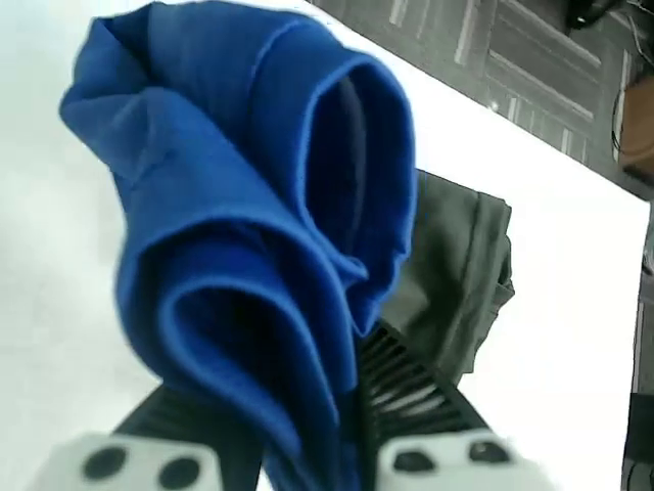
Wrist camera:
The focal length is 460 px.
Pixel 633,35 has a depth from the camera of 180.1 centimeters.
Pixel 139,441 sits 7.6 centimeters from the camera.
From the lens, the dark shirt near 460,266 is about 26.9 centimeters away.
